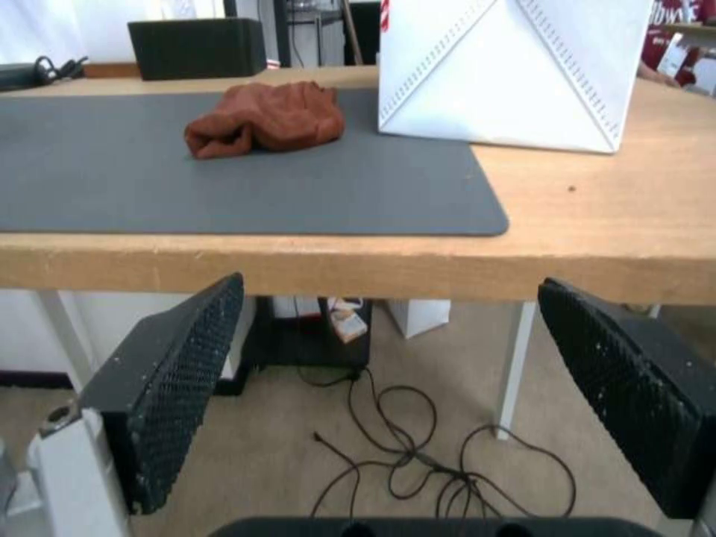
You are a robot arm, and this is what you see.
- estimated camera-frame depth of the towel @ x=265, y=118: 304 millimeters
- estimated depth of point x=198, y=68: 707 millimeters
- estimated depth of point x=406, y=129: 338 millimeters
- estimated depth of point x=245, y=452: 1045 millimeters
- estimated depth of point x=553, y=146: 305 millimeters
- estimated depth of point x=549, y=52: 284 millimeters
